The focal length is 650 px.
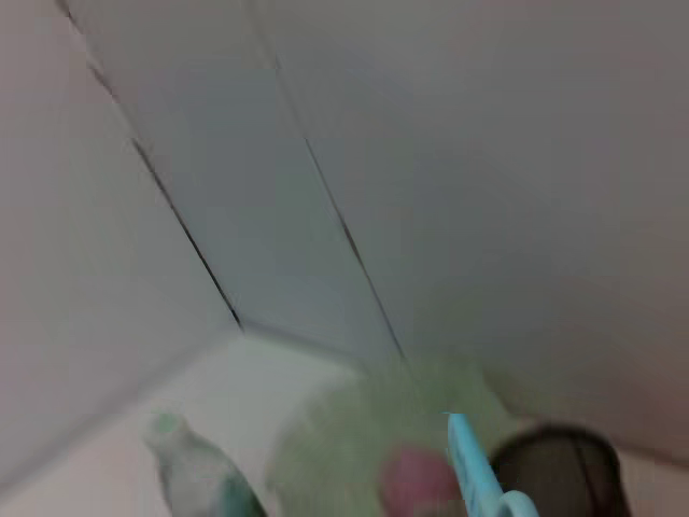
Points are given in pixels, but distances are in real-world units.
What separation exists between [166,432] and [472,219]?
0.903ft

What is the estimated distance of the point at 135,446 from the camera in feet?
2.555

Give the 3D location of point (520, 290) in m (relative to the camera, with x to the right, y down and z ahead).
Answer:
(0.129, 0.023, 0.501)

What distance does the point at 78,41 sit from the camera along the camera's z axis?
0.815 metres

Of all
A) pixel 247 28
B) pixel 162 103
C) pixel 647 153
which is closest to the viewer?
pixel 647 153

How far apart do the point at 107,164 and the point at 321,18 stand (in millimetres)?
497

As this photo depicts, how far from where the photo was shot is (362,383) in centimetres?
64.6

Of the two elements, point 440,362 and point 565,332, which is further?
point 440,362

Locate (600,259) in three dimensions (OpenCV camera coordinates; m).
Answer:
(0.162, -0.001, 0.428)

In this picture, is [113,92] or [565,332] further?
[113,92]

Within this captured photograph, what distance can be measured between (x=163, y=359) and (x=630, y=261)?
0.718 m

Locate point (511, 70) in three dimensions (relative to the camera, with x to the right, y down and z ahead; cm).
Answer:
(9.6, -11.4, 39.5)

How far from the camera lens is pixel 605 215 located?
0.405 metres

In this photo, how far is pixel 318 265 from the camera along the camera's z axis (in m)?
0.723

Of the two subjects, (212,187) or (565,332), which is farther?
(212,187)

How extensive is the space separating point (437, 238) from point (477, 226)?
0.050 m

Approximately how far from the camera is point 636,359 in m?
0.456

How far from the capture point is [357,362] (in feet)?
2.492

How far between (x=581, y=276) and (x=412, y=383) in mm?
237

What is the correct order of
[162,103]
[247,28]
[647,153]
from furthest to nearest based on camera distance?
[162,103] > [247,28] > [647,153]

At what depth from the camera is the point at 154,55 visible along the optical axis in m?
0.698

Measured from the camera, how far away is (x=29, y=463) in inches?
32.89

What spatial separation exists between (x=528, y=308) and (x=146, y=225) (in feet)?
1.987
